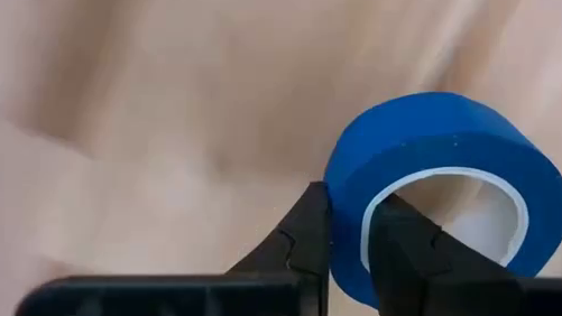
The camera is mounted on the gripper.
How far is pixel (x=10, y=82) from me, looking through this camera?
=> 10.5 centimetres.
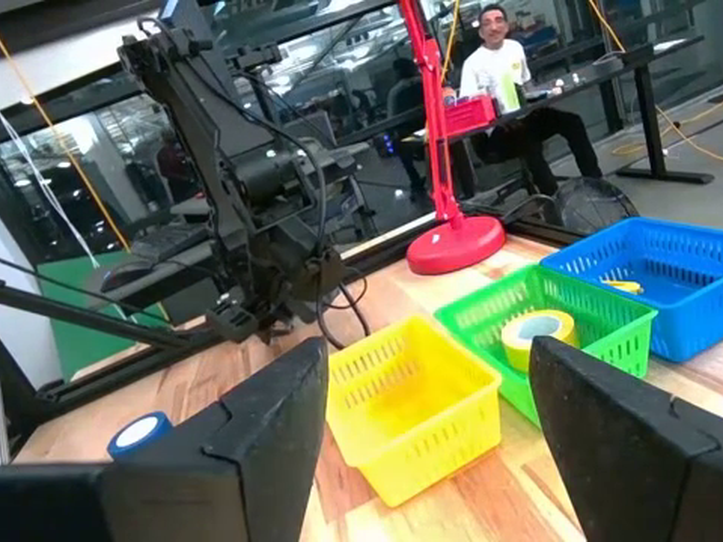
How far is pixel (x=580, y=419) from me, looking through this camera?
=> 8.2 centimetres.
